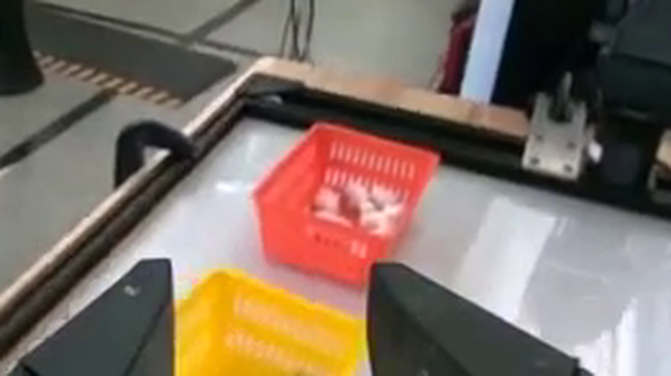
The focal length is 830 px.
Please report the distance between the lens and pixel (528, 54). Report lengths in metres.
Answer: Approximately 1.118m.
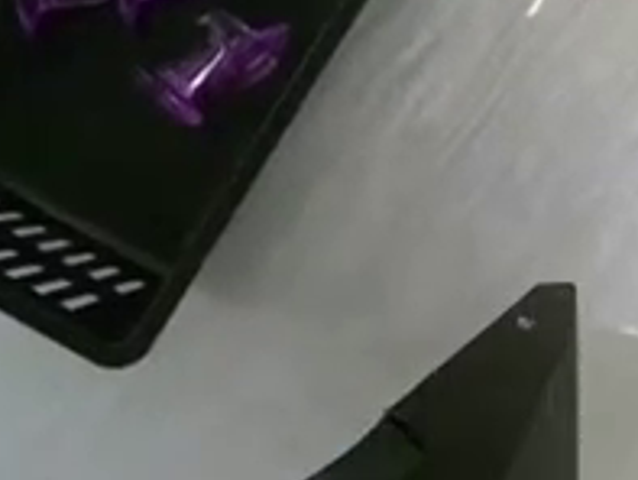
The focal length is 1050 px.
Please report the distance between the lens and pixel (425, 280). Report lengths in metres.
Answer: Approximately 0.279m.
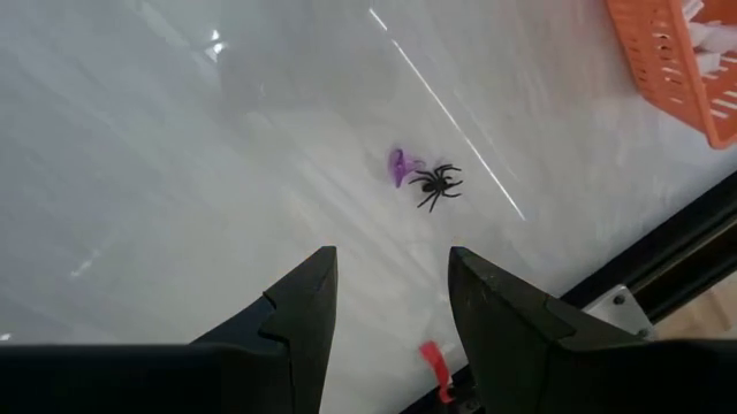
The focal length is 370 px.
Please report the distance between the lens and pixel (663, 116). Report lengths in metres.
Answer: Approximately 0.248m.
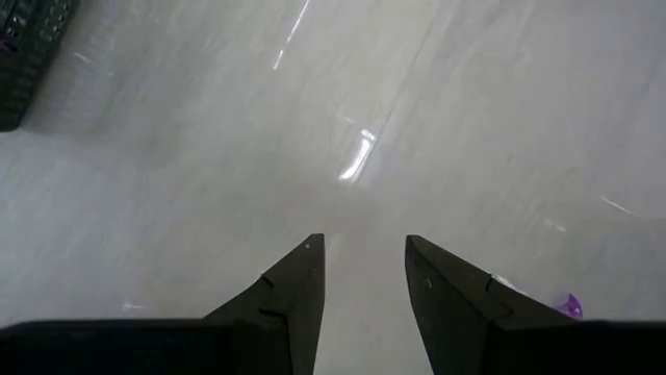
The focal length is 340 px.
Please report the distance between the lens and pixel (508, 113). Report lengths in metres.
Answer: Approximately 0.245m.
